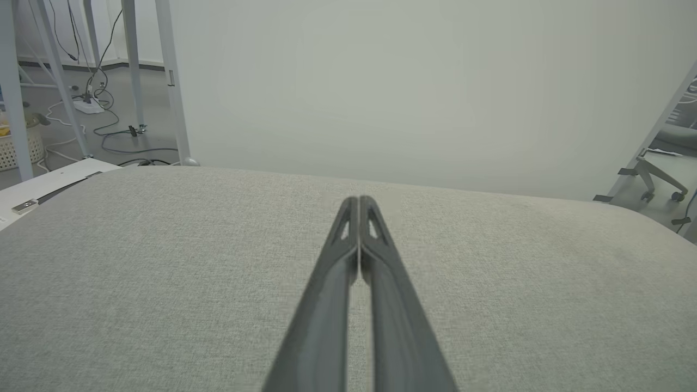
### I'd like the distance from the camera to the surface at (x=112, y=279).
About 22.6 centimetres

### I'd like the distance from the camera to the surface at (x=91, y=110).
About 151.4 centimetres

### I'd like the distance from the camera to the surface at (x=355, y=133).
About 64.5 centimetres

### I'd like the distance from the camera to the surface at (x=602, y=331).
About 24.2 centimetres

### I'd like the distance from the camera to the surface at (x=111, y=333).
About 18.8 centimetres

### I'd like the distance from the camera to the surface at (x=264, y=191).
About 37.6 centimetres

